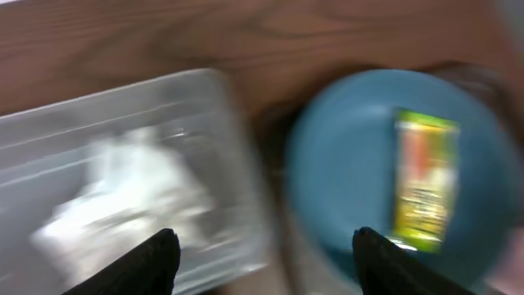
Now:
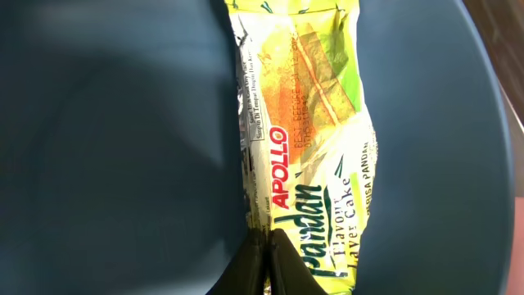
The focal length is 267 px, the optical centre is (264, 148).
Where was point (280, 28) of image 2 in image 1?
[424, 133]
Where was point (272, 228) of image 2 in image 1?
[408, 202]
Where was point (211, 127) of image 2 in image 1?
[386, 161]
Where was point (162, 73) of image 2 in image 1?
[372, 137]
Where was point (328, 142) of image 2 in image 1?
[436, 177]
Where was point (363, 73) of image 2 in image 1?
[453, 156]
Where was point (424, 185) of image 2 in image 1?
[474, 204]
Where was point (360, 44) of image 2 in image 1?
[454, 145]
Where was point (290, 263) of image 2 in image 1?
on the gripper
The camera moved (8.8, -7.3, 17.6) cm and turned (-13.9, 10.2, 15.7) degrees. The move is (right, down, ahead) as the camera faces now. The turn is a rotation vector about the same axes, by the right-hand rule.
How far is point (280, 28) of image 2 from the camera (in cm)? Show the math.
Same point in image 1: (424, 133)
Lens distortion: small
With the camera's turn undone = (424, 133) rotated by (13.9, -10.2, -15.7) degrees = (355, 34)
Parallax in x = 355 − 280 = 75 px
Pixels from centre = 355 − 264 = 91 px
Depth = (focal length × move right − pixels from centre × move ahead) ÷ parallax = (267 × 8.8 − 91 × 17.6) ÷ 75 = (2349.6 − 1601.6) ÷ 75 = 748 ÷ 75 = 10.0 cm
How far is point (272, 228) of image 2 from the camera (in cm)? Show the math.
Same point in image 1: (408, 202)
Lens distortion: small
With the camera's turn undone = (408, 202) rotated by (13.9, -10.2, -15.7) degrees = (351, 104)
Parallax in y = 104 − 228 = -124 px
Pixels from centre = 104 − 148 = -44 px
Depth = (focal length × move down − pixels from centre × move ahead) ÷ parallax = (267 × (-7.3) − (-44) × 17.6) ÷ (-124) = (-1949.1 − (-774.4)) ÷ (-124) = -1174.7 ÷ (-124) = 9.5 cm
